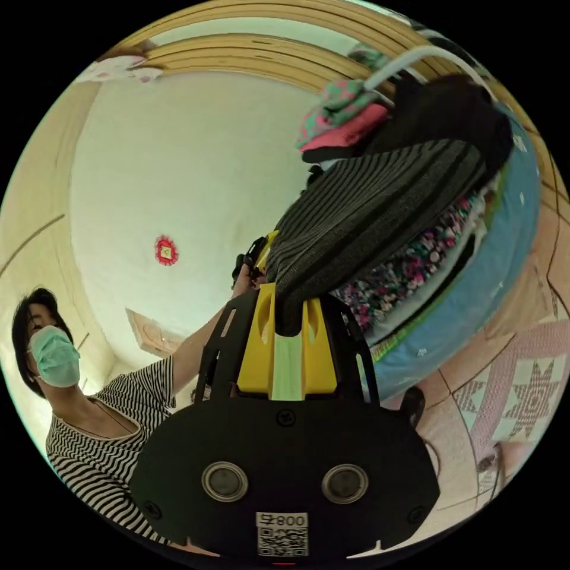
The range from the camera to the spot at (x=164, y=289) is 1139 mm.
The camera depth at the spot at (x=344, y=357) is 69 mm.
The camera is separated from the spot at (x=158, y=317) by 1421 mm.
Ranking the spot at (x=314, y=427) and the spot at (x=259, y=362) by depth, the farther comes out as the spot at (x=259, y=362).
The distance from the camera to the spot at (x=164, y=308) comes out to 1306 mm.
